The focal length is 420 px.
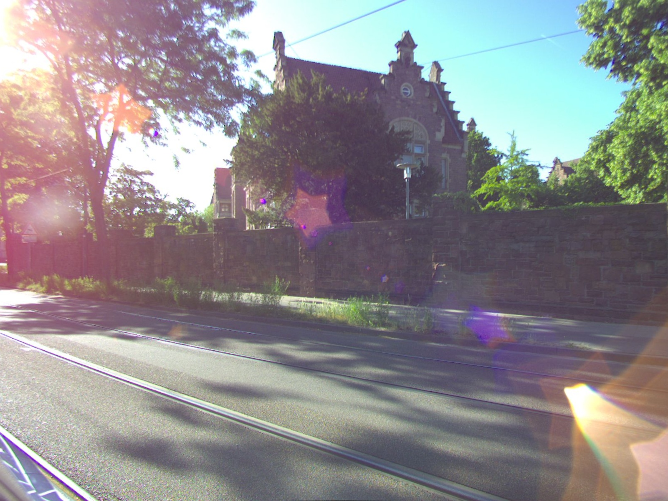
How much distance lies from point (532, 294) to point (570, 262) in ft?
3.41

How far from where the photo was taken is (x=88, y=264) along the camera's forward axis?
24825 mm

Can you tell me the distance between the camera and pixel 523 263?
9259mm

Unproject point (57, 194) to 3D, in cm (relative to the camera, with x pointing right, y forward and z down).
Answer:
(-2428, 3718, -475)

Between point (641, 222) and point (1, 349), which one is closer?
point (1, 349)

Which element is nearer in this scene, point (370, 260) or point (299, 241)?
point (370, 260)

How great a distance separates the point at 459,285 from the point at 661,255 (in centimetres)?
402

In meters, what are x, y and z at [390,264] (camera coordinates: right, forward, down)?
(1.58, 11.50, 0.39)

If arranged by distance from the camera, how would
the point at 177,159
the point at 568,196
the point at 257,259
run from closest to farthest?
the point at 257,259 → the point at 177,159 → the point at 568,196

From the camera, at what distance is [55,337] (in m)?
8.23

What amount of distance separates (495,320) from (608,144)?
1357 centimetres

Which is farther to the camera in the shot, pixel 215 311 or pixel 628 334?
pixel 215 311

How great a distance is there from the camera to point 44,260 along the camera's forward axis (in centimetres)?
2986

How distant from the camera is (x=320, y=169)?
16882mm

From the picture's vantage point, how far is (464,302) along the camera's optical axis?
1001 cm

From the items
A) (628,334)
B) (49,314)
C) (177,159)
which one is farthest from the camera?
(177,159)

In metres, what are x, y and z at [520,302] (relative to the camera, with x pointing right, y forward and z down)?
(4.18, 9.23, 1.14)

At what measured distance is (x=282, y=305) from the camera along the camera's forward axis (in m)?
10.3

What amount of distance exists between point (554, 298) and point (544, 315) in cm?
41

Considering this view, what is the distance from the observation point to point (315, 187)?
69.3ft

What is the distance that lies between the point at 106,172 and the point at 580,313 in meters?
15.3

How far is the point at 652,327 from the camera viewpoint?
7.48 meters

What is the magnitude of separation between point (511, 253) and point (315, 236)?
237 inches
